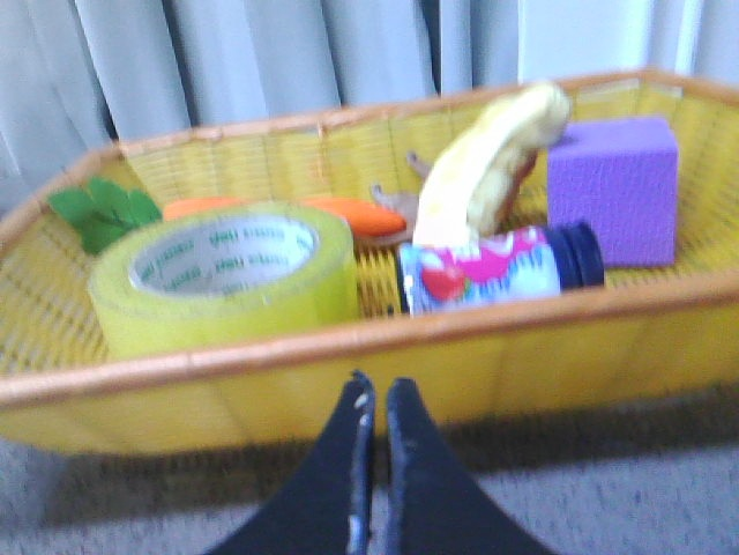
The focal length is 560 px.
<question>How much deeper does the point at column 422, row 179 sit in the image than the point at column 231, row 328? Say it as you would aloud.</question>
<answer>One hundred ninety-seven millimetres</answer>
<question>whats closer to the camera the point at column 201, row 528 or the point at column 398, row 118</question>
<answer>The point at column 201, row 528</answer>
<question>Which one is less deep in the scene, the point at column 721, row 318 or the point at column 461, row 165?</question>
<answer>The point at column 721, row 318</answer>
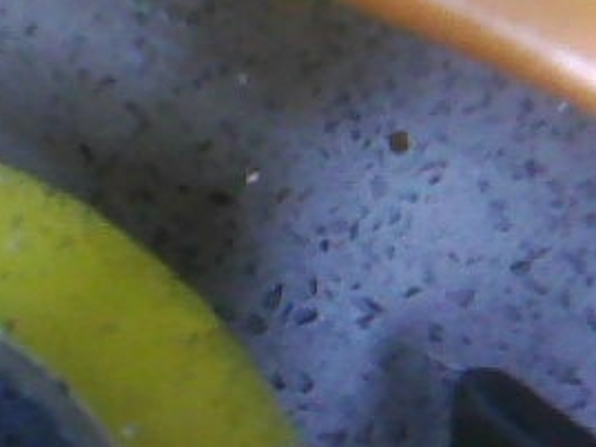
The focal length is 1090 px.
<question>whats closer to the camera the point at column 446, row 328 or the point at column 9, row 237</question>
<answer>The point at column 9, row 237</answer>
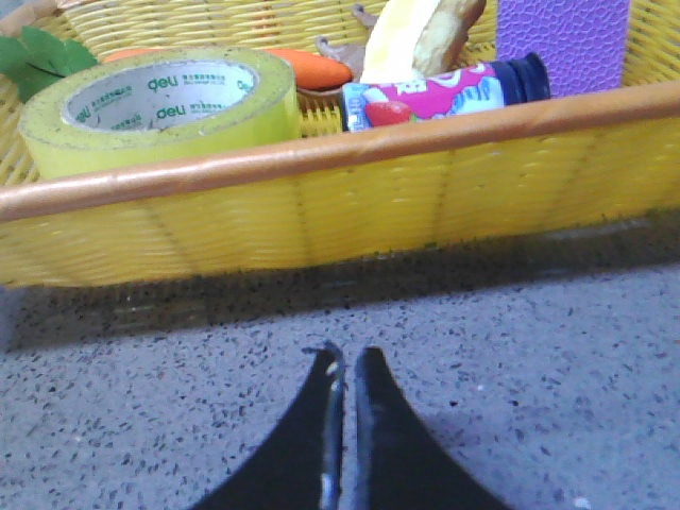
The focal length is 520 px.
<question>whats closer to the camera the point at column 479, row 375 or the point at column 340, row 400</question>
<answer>The point at column 340, row 400</answer>
